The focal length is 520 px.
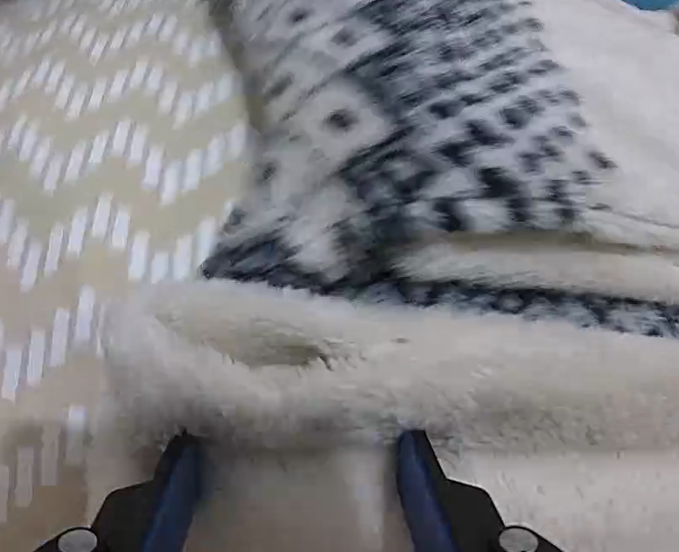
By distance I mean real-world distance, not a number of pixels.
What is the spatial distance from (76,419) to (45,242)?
60mm

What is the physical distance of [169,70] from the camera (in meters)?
0.19

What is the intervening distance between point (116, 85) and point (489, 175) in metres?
0.15

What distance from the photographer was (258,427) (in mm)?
119

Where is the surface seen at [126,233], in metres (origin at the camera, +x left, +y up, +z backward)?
(0.067, 0.014, -0.155)

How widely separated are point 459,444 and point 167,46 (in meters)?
0.19

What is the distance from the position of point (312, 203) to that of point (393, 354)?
0.153 ft

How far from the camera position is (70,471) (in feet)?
0.39

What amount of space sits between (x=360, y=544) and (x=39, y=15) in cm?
26.0

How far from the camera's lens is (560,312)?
14.8 centimetres

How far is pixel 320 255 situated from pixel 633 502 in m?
0.12

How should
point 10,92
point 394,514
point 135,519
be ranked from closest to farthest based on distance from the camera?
point 135,519 → point 394,514 → point 10,92

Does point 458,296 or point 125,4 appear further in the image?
point 125,4

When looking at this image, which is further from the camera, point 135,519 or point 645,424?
point 645,424

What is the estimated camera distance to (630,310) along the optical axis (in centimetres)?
15.4

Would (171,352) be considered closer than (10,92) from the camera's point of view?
Yes

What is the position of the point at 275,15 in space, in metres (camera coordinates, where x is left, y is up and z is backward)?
(0.022, 0.097, -0.175)

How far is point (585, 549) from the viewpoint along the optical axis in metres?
0.12

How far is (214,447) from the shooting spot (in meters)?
0.12

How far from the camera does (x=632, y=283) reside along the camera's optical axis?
0.500 feet

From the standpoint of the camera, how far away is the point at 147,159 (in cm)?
17.0

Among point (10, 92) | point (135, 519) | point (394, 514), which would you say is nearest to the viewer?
point (135, 519)

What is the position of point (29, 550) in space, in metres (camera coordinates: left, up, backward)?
(0.081, -0.072, -0.106)
